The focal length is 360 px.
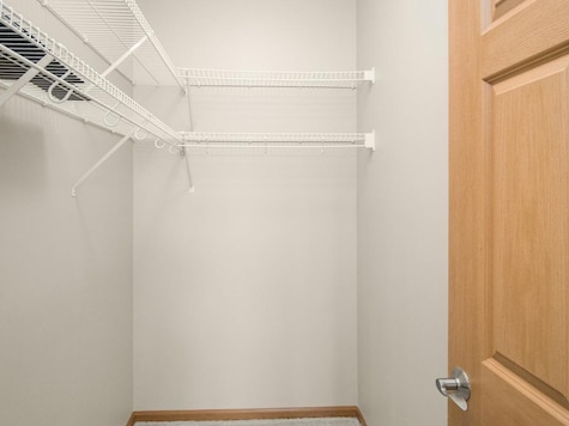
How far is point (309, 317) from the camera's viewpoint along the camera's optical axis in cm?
229

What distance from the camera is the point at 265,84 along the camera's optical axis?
210 centimetres

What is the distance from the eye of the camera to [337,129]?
7.57ft

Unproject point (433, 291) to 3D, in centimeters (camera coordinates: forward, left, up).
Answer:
(134, -54, -29)

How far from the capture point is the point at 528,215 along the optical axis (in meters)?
0.64

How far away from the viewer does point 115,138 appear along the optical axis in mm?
1910

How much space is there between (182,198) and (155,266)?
0.46 metres

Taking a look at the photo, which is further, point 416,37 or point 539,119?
point 416,37

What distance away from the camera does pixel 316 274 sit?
2.30 meters

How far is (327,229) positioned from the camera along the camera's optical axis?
2.30 m

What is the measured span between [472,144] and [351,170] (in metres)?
1.53

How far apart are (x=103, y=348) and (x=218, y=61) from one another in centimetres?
174

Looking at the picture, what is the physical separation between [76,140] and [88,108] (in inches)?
6.7

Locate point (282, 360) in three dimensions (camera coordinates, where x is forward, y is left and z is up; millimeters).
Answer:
(2272, 17, -931)

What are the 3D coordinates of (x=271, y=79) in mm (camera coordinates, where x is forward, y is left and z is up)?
(1959, 73, 720)

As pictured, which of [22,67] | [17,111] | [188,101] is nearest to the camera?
[22,67]

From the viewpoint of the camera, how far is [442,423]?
1.27 m

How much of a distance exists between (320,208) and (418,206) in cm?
90

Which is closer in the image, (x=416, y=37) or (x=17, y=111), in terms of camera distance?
(x=17, y=111)

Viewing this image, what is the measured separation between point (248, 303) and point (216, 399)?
0.63m

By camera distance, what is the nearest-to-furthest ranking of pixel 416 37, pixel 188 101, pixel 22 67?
pixel 22 67
pixel 416 37
pixel 188 101

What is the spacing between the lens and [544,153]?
610mm

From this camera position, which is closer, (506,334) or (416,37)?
(506,334)
